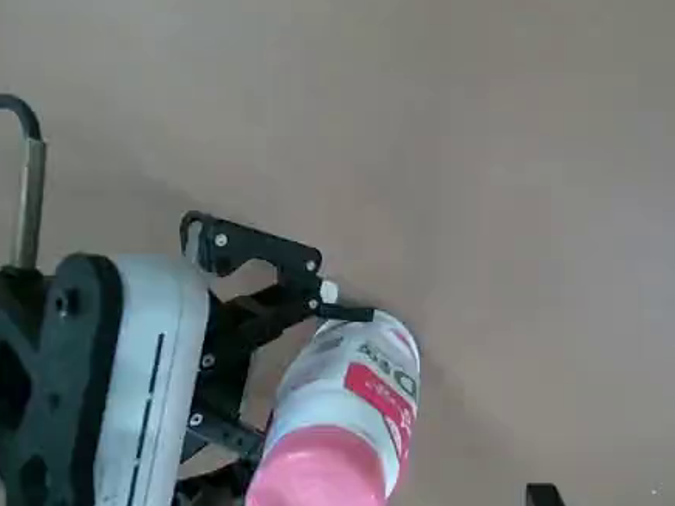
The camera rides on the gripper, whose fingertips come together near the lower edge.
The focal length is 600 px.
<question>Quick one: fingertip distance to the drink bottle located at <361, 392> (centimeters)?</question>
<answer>Approximately 5.3 cm.</answer>
